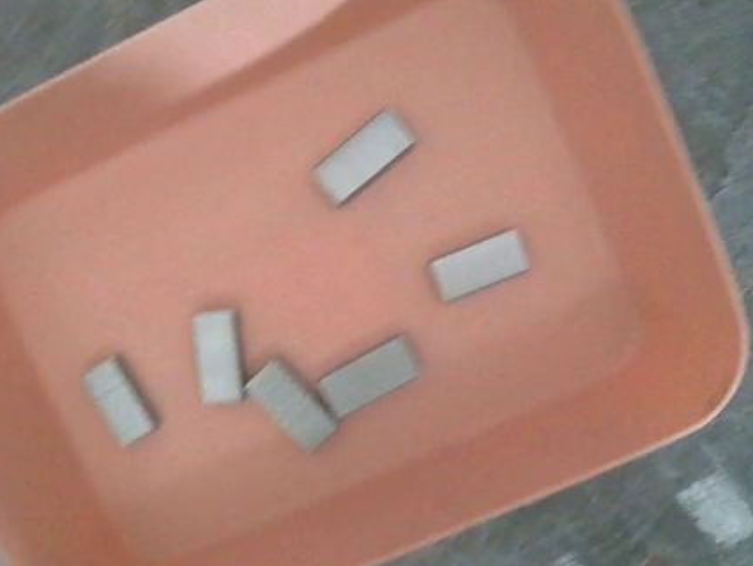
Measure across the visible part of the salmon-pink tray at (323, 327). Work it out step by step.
Real size ≈ 13.1 cm
Edges: (185, 11), (419, 545)
Size in the image = √((419 - 185)² + (545 - 11)²) = 583 px
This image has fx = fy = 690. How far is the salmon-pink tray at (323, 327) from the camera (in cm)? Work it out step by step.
Distance from the camera = focal length · real size / size in the image = 690 · 13.1 / 583 = 15.5 cm
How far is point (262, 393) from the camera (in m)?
0.196
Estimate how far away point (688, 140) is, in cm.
18.9
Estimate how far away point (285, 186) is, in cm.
19.5
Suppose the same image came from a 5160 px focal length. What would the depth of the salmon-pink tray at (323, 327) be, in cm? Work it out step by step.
Distance from the camera = focal length · real size / size in the image = 5160 · 13.1 / 583 = 115.9 cm
